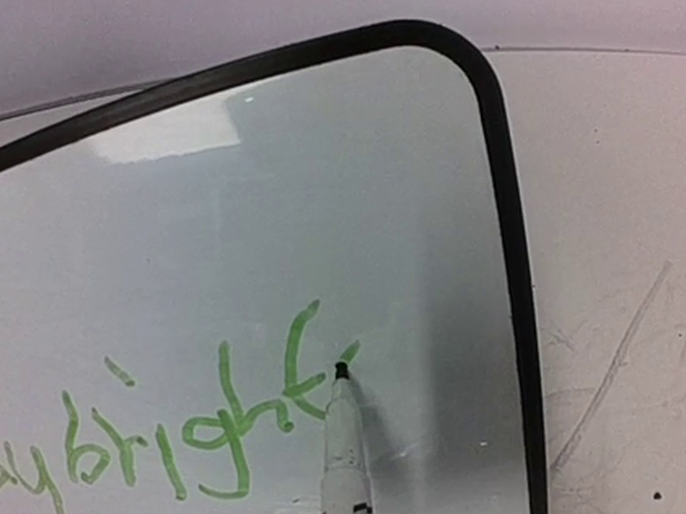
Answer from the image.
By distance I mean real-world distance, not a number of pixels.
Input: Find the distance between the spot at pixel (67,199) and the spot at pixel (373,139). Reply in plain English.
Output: About 7 centimeters, straight-line.
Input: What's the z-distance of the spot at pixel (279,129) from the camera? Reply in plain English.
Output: Estimated at 12 centimeters.
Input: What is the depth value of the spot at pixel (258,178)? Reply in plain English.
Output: About 12 centimeters.
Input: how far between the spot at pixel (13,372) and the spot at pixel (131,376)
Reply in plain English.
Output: roughly 4 centimeters
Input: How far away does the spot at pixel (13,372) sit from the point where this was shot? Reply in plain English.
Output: About 14 centimeters.
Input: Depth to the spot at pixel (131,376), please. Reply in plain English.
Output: 14 centimeters or so.
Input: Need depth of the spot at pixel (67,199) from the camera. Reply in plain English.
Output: The camera is 12 centimeters from the spot at pixel (67,199).
